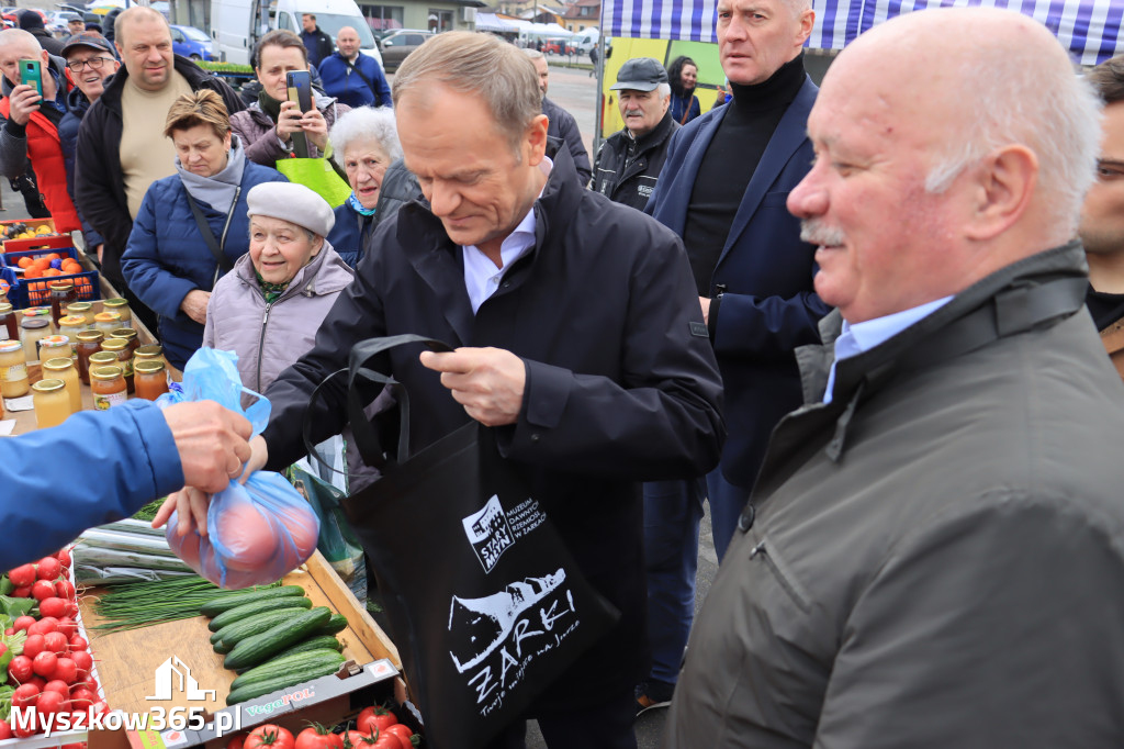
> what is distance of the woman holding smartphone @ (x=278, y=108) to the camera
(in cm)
The depth is 297 cm.
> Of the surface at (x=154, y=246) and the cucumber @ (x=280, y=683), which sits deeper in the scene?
That would be the surface at (x=154, y=246).
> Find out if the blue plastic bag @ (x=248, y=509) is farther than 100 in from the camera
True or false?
False.
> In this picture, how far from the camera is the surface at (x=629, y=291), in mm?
Approximately 1374 mm.
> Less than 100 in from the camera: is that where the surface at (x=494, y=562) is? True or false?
True.
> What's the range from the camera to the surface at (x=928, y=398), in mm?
That's 1039 mm.
